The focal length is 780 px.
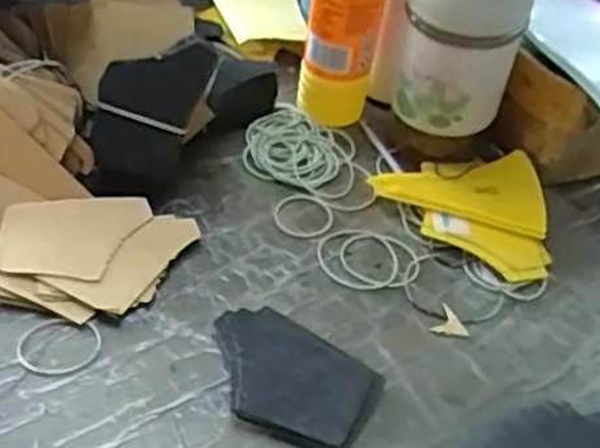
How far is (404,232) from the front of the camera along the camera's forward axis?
1.809 feet

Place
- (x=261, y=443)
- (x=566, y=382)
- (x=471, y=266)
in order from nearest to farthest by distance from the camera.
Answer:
(x=261, y=443) → (x=566, y=382) → (x=471, y=266)

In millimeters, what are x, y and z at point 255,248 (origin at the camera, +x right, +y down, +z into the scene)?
(-30, 17, 528)

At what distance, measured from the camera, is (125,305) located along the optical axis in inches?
18.70

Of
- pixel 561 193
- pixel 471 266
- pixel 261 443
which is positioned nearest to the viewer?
pixel 261 443

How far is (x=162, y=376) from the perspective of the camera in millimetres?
449

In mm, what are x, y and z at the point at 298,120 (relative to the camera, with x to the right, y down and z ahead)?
(-1, -82, 625)

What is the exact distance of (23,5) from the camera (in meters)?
0.53

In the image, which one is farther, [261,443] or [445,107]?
[445,107]

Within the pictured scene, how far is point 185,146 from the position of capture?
58.5 centimetres

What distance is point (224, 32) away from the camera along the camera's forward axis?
2.246 ft

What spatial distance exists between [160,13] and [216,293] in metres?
0.22

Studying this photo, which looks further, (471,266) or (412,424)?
(471,266)

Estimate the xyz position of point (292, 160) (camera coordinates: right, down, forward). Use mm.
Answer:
(-6, -47, 587)

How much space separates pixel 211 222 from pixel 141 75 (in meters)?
0.11

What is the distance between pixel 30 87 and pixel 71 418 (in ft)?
0.71

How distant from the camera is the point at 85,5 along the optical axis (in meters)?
0.56

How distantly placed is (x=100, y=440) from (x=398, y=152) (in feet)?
1.04

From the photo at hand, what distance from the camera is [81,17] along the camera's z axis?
22.50 inches

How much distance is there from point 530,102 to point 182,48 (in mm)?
248

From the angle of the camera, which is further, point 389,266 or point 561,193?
point 561,193

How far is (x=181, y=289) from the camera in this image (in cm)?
49.6

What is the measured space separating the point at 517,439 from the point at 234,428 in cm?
15.1
